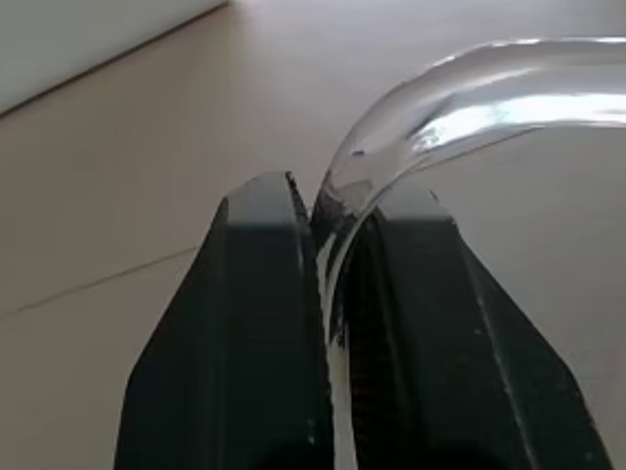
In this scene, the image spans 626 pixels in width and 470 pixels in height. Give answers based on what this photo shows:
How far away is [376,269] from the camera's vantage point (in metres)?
0.077

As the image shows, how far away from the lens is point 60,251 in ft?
0.768

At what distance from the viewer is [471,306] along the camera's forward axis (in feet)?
0.243

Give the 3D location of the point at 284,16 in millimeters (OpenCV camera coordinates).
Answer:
(-11, -92, 363)

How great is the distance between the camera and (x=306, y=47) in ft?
1.079

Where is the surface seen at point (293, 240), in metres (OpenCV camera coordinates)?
(-0.002, 0.000, 0.079)

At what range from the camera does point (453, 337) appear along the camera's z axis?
7.1 cm

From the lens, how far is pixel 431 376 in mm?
68

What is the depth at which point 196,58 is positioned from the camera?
338mm

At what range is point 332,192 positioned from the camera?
0.093 meters

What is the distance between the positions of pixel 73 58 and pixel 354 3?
11.8 cm

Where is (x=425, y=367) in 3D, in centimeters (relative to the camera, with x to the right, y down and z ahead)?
(0.8, 1.0, 6.8)

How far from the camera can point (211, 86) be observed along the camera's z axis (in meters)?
0.310
